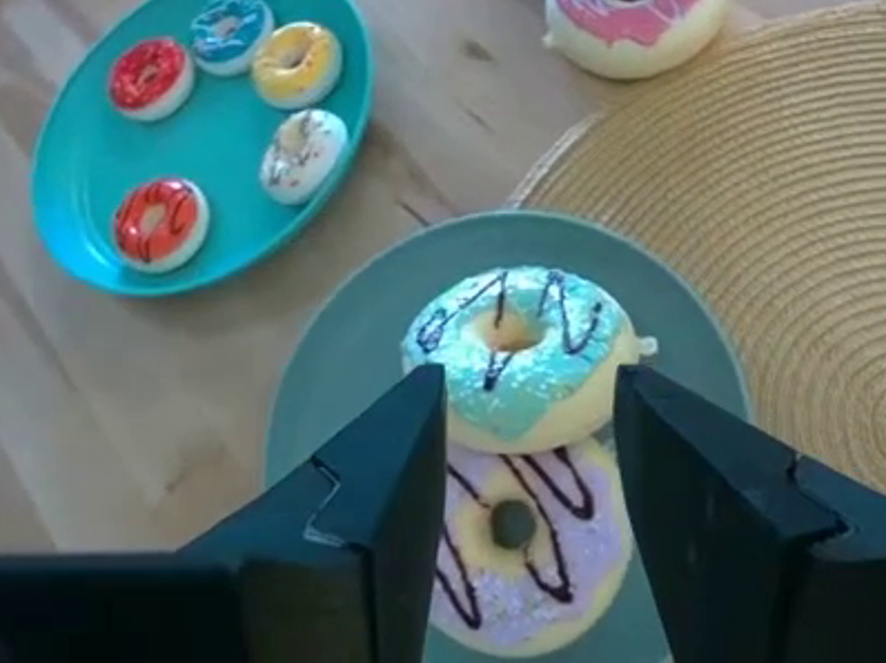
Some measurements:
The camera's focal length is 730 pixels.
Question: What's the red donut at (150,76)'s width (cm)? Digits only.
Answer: 5

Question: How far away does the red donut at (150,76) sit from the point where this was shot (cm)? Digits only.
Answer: 40

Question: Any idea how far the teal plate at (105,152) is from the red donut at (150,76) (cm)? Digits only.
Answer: 5

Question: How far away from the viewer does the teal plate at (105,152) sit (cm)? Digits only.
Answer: 40

